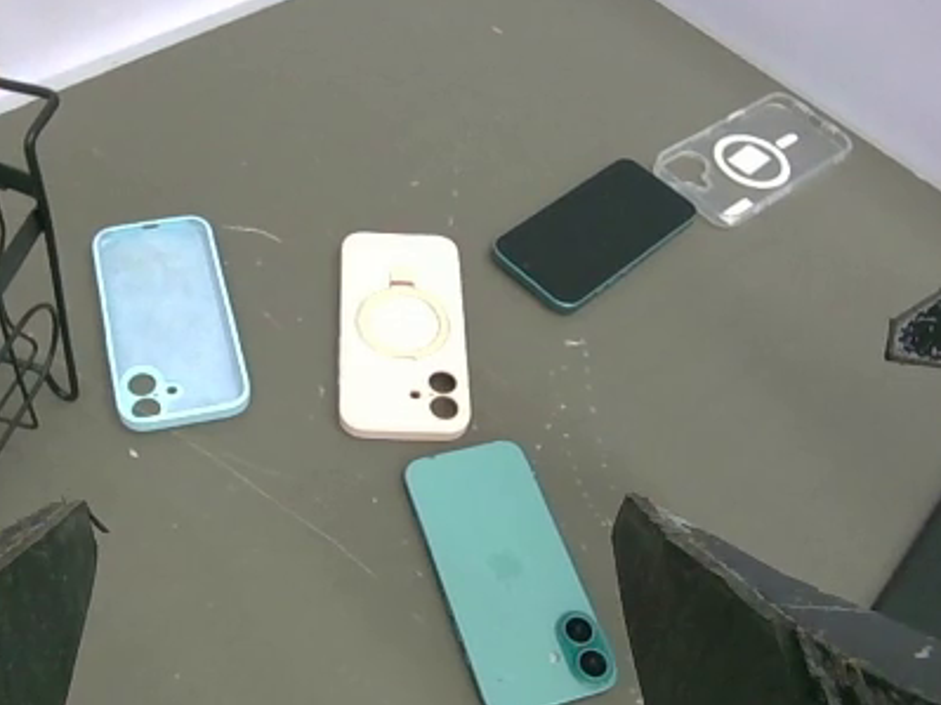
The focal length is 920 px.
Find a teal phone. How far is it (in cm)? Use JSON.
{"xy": [534, 640], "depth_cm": 45.9}
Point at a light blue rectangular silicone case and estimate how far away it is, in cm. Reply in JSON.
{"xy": [168, 310], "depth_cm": 56.7}
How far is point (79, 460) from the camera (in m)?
0.509
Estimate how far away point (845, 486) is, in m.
0.525
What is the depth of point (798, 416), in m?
0.550
